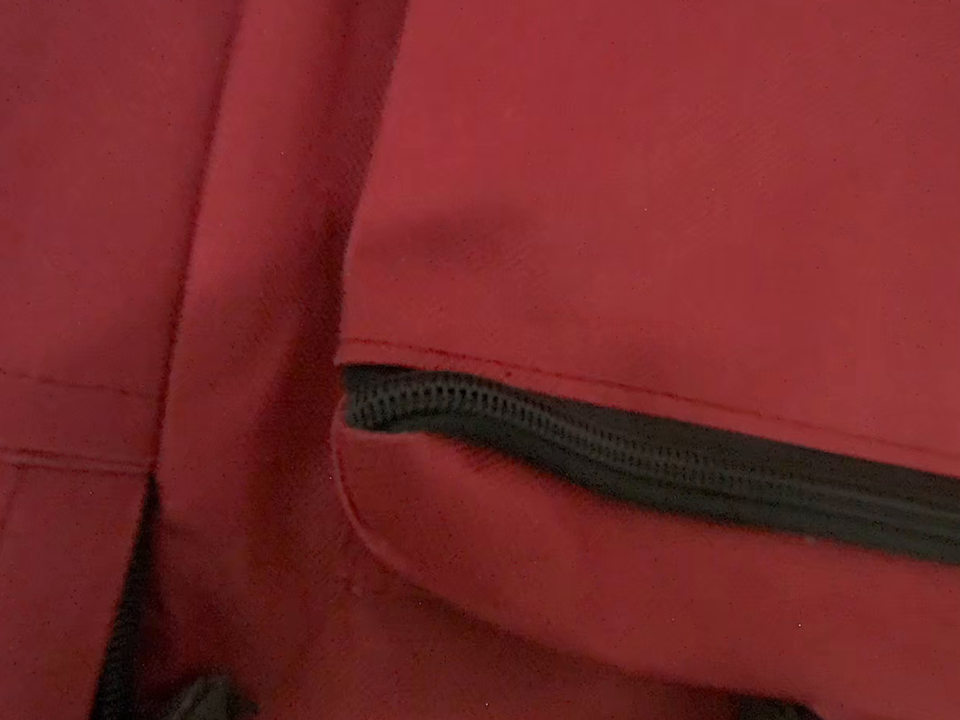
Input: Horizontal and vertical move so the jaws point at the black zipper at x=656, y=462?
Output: 0.027 m to the right, 0.032 m up
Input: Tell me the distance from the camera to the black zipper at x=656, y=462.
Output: Approx. 0.087 m
